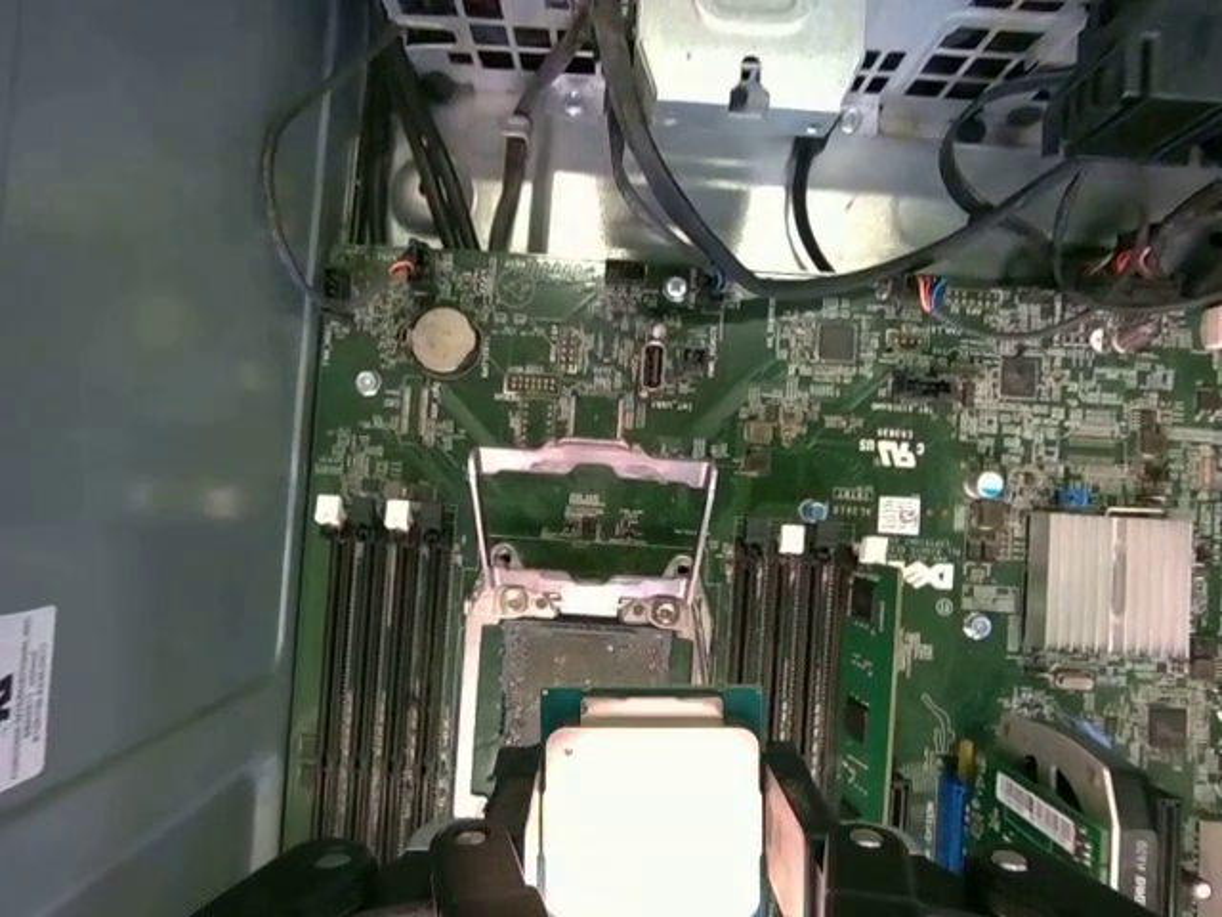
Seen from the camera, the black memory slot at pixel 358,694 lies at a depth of 23.1 centimeters.
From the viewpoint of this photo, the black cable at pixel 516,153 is 25.6 centimeters away.
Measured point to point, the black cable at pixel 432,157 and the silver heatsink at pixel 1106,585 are 24.9 centimeters apart.
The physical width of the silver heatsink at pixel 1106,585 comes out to 4.5 centimeters.
